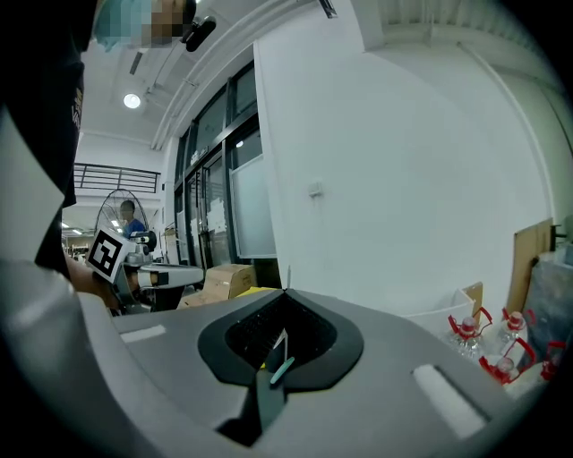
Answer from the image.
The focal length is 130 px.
In this image, the depth of the surface at (219, 126) is roughly 2126 mm.
In this image, the depth of the surface at (236, 224) is roughly 1834 mm.
In this image, the depth of the surface at (336, 199) is roughly 806 mm.
In this image, the depth of the surface at (269, 114) is roughly 1093 mm.
In this image, the depth of the surface at (312, 284) is roughly 888 mm.
In this image, the depth of the surface at (212, 251) is roughly 2141 mm.
The image puts the surface at (371, 127) at a depth of 666 mm.
